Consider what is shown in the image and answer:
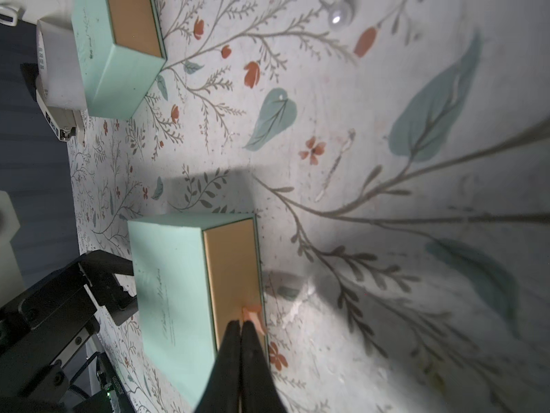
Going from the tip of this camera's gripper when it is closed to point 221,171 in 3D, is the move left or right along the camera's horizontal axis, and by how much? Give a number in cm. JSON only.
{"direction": "left", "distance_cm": 2.0}

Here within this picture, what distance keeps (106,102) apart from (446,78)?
0.729 ft

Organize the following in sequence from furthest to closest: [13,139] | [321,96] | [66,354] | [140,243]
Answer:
1. [13,139]
2. [66,354]
3. [140,243]
4. [321,96]

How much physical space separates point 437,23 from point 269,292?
115 mm

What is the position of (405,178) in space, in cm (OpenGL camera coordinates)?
(4.1, 0.8, -8.1)

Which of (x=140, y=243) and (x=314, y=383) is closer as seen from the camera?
(x=314, y=383)

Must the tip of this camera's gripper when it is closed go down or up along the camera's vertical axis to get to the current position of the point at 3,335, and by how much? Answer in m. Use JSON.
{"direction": "down", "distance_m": 0.028}

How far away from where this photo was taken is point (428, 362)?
0.08 meters

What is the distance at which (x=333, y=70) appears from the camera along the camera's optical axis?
9.0 centimetres

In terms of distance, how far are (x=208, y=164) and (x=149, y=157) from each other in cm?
8.9

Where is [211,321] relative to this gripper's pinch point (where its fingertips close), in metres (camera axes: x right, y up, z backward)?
(-0.015, 0.003, -0.003)

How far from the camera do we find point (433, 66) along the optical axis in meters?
0.07

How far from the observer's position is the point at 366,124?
0.281ft

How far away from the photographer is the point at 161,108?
0.558 feet

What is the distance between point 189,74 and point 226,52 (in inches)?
1.45

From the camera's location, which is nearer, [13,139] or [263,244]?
[263,244]

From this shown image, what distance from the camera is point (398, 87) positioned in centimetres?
7.9

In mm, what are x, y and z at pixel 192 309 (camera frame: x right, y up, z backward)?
(-40, -46, -106)

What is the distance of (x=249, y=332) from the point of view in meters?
0.09

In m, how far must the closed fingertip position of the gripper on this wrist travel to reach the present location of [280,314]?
0.03

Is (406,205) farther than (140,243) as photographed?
No

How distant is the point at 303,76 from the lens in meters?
0.10

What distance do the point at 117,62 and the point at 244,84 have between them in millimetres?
100

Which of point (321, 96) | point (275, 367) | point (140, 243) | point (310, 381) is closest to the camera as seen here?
point (275, 367)

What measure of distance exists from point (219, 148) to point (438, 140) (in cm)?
10.2

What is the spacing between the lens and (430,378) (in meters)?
0.08

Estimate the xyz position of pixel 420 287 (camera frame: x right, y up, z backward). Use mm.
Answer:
(46, -24, -83)
